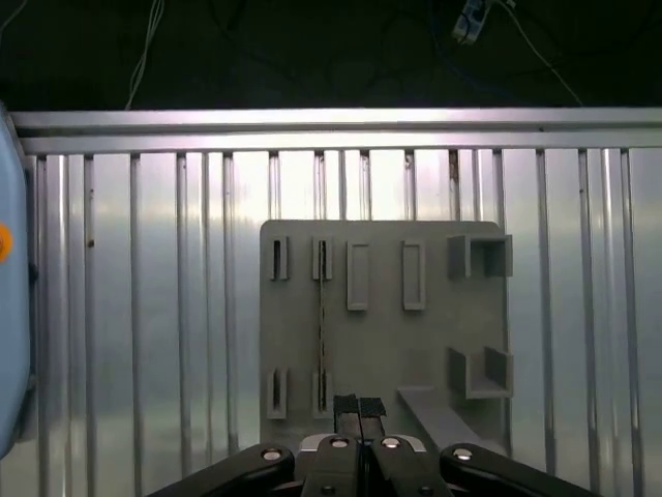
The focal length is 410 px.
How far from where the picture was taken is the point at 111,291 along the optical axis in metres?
0.348

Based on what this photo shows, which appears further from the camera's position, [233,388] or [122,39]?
[122,39]

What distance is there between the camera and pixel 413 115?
0.361m

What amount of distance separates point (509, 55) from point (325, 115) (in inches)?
43.47

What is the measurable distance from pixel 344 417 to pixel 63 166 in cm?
33.7

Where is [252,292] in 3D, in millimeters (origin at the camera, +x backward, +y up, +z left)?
(-352, -32, 65)

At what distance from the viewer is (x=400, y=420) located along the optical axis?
345 millimetres

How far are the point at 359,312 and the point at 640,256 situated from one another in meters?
0.261

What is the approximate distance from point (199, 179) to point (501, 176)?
0.876 ft

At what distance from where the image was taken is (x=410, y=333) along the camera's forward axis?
347 mm

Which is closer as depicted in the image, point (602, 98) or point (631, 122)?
point (631, 122)

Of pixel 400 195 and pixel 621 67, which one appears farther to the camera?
pixel 621 67

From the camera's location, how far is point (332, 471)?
101 mm

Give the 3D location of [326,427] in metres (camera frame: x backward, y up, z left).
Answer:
(-0.343, -0.145, 0.002)

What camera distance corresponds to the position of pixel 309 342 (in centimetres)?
34.4

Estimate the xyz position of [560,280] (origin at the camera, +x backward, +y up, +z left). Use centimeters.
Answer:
(-36.2, -2.3, -20.6)

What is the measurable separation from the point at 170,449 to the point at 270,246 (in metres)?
0.194

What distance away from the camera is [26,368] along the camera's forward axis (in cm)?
31.6

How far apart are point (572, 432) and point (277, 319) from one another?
0.278 meters

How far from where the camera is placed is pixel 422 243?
0.339 meters

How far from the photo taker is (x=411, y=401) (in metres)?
0.316
